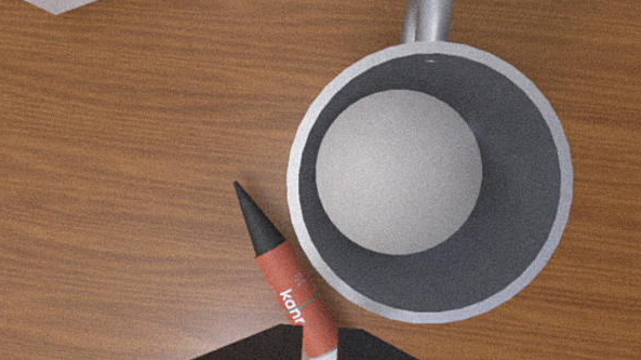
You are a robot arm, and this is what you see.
Input: Distance, the point at 599,13 to the mug at 429,175?
Output: 9.4cm
Input: How much distance separates the camera from the mug at 429,175?
Output: 19.4cm
Input: depth of the marker at 291,285
Output: 18.7cm
Input: Can you tell how far the point at 281,134 is from the camera?
Output: 20.0cm
Input: How far does the camera sit from the point at 222,197?
Output: 20.3cm
Input: depth of the point at 599,13
Output: 19.0cm
Input: How far back from the lens is the point at 64,199?
Output: 20.7cm
Input: how far the marker at 291,285 from the point at 69,252
Output: 10.2cm
